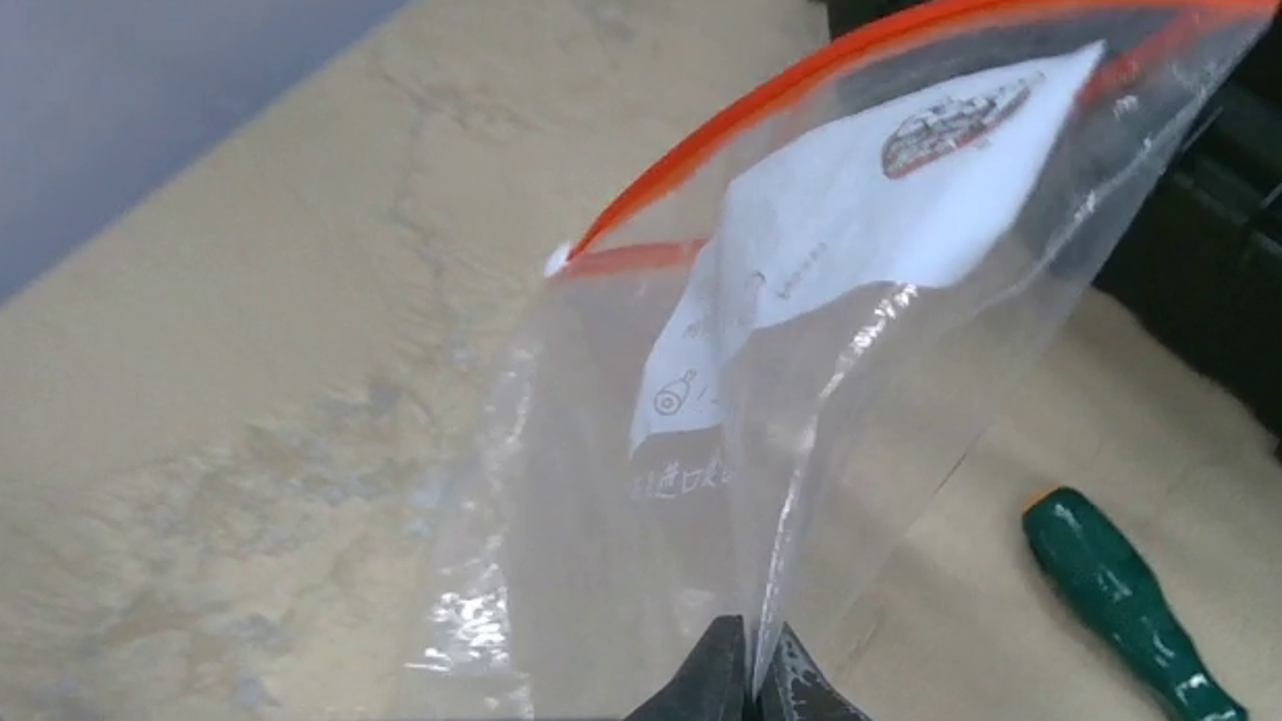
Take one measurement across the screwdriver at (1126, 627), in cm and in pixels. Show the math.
Physical size ≈ 2.3 cm
Endpoints: (1105, 645), (1165, 596)
Size in the image = √((1165 − 1105)² + (645 − 596)²) = 77 px
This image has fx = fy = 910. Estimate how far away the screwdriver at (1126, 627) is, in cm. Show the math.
Depth = focal length × physical size ÷ size in the image = 910 × 2.3 ÷ 77 = 27.2 cm
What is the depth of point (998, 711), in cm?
27.7
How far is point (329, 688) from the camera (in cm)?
30.0
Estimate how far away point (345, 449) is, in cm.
34.4
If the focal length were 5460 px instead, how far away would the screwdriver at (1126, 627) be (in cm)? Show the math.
Depth = focal length × physical size ÷ size in the image = 5460 × 2.3 ÷ 77 = 163.1 cm
